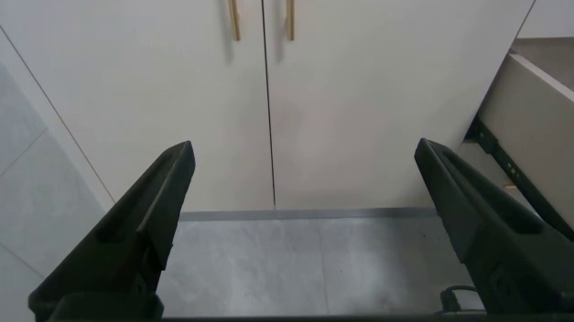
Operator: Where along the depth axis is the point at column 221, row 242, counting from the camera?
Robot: Its depth is about 80 cm.
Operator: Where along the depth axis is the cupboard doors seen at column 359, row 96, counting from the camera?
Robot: Its depth is about 53 cm.
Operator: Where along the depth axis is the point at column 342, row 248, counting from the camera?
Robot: Its depth is about 79 cm.
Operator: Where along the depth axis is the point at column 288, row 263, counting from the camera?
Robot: Its depth is about 76 cm.
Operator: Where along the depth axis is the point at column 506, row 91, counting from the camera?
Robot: Its depth is about 51 cm.
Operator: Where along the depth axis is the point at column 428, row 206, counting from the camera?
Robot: Its depth is about 76 cm.
